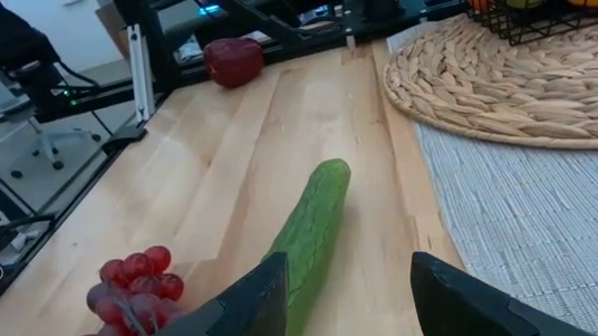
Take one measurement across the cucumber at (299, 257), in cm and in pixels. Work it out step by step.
Actual span ≈ 3.5 cm
Endpoints: (273, 246), (327, 269)
Apparent span = √((327 - 273)² + (269 - 246)²) = 59 px
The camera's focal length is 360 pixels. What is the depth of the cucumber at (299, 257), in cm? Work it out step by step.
Distance = focal length × actual span / apparent span = 360 × 3.5 / 59 = 21.4 cm
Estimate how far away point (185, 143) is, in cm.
43.4
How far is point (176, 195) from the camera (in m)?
0.346
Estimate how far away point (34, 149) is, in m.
3.148
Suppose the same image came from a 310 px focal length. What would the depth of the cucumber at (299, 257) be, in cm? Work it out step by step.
Distance = focal length × actual span / apparent span = 310 × 3.5 / 59 = 18.4 cm
